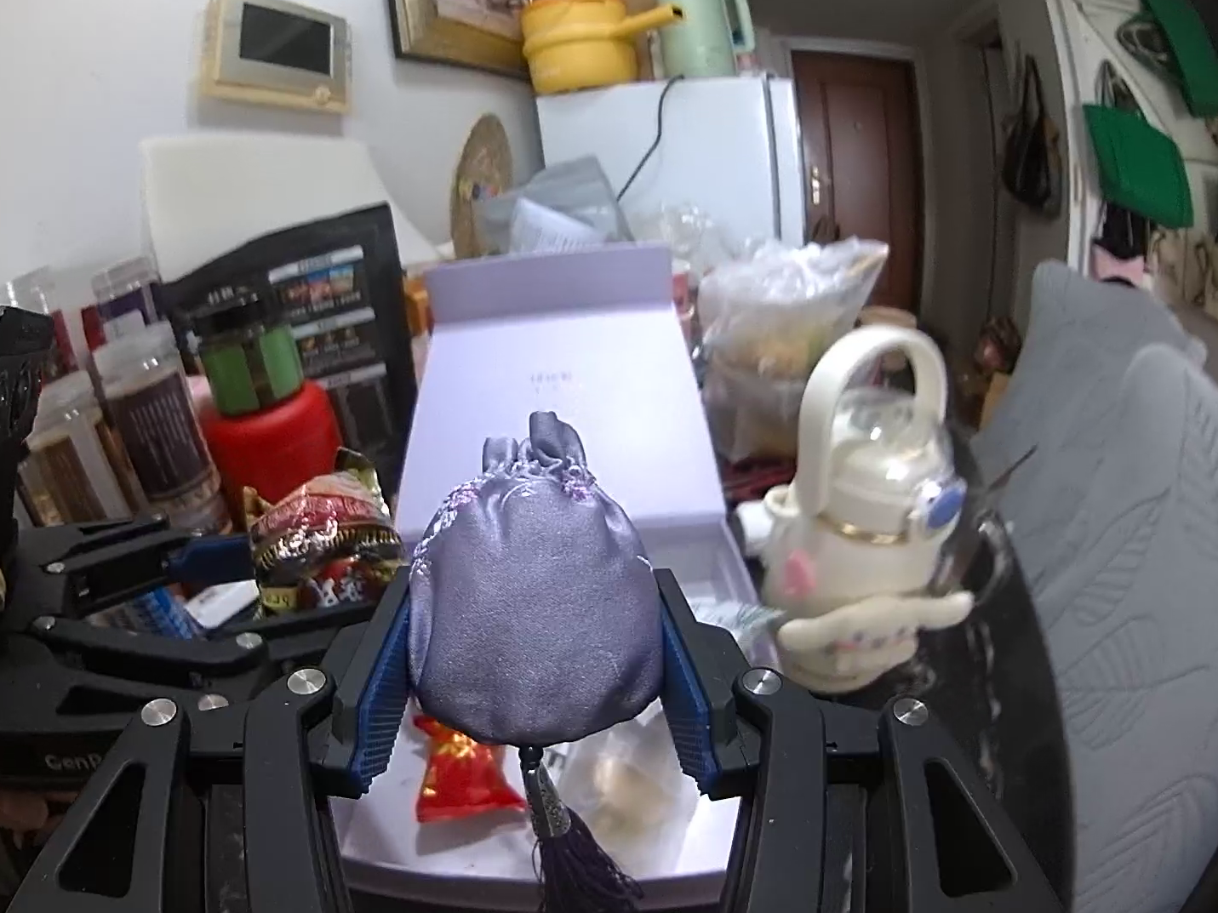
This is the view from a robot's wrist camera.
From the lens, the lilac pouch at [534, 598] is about 9 cm away.
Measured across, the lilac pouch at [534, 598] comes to 5 cm.
